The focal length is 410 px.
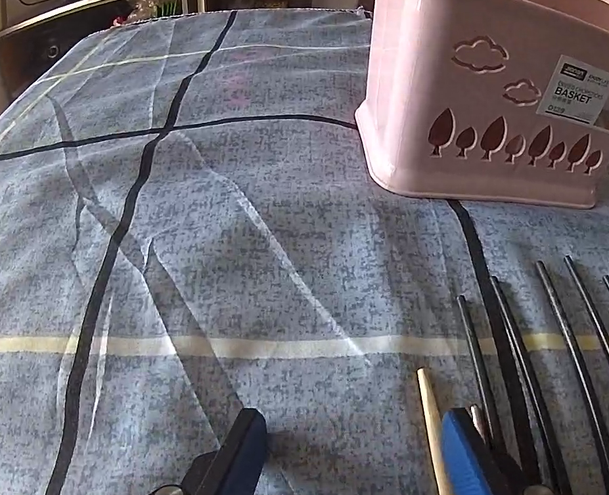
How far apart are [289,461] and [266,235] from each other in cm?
9.4

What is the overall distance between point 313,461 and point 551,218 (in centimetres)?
17.3

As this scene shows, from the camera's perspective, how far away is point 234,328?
143mm

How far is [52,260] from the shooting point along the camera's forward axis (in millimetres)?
168

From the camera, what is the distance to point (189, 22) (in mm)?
421

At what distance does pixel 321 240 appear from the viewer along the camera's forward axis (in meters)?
0.17

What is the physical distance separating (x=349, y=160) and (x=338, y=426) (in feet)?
0.47

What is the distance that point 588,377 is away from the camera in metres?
0.12

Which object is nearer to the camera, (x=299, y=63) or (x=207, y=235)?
(x=207, y=235)

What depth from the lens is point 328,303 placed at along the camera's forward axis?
0.495 feet

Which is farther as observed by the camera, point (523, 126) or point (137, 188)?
point (137, 188)

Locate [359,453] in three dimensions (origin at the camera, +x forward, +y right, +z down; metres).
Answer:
(0.112, 0.016, 0.063)

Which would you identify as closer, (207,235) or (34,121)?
(207,235)

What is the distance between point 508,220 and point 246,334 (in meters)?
0.14

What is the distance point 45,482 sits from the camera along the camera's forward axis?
0.10 metres

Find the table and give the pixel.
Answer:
(32, 248)

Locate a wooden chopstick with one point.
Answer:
(443, 484)

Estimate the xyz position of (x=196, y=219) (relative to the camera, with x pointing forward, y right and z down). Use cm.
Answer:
(18.1, -4.9, -1.4)

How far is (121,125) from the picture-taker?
248mm
